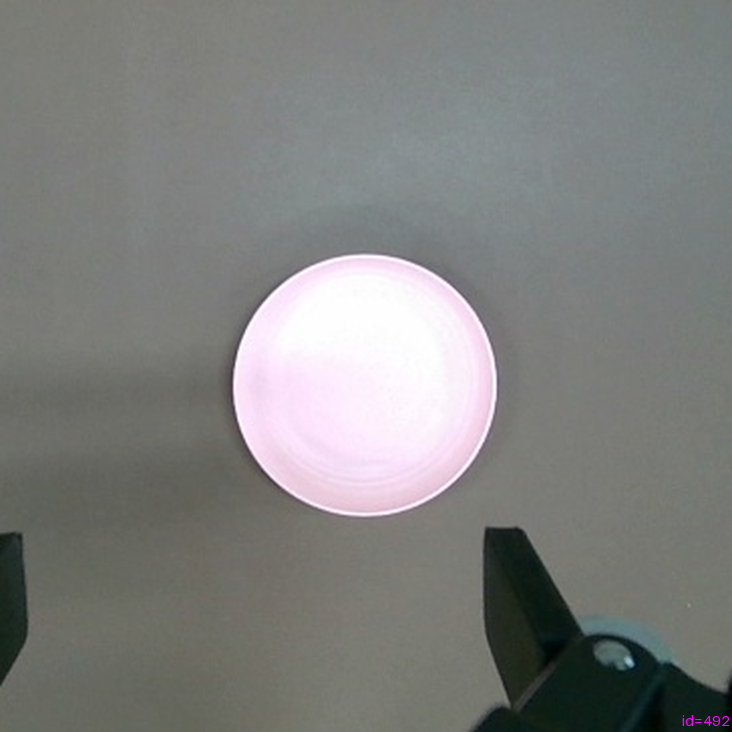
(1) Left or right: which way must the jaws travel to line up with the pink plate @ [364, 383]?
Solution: Right.
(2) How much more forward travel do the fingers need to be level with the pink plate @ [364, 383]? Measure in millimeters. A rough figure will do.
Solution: Approximately 424 mm.
